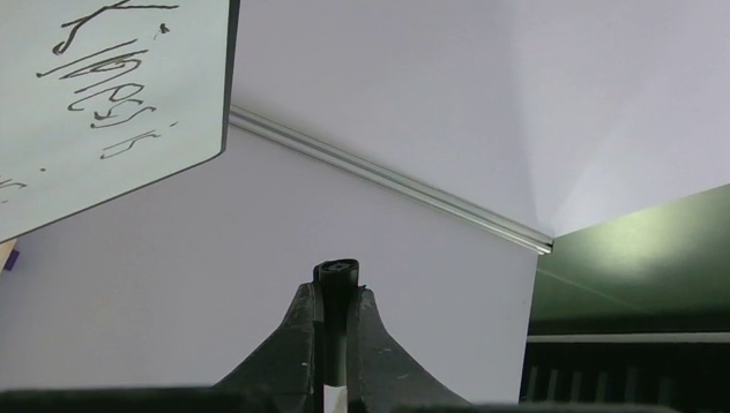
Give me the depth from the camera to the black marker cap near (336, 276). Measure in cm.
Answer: Roughly 13.2 cm.
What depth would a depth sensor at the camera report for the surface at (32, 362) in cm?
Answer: Roughly 71.9 cm.
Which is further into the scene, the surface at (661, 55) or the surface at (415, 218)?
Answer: I'd go with the surface at (415, 218).
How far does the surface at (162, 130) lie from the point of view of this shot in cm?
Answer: About 38.7 cm from the camera.
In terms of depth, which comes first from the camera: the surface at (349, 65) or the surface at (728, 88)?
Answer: The surface at (728, 88) is closer.
